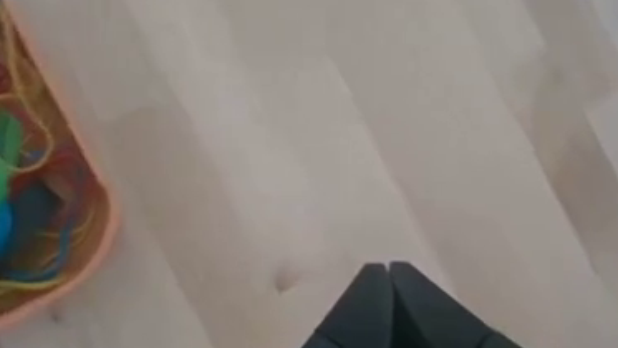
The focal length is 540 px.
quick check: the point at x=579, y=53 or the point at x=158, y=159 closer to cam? The point at x=158, y=159 is closer.
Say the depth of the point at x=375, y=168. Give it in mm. Its depth is about 329 mm.
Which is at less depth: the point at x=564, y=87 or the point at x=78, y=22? I'd say the point at x=78, y=22.
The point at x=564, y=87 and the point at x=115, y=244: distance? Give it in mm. Straight line: 304 mm.
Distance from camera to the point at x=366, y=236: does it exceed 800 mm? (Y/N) N
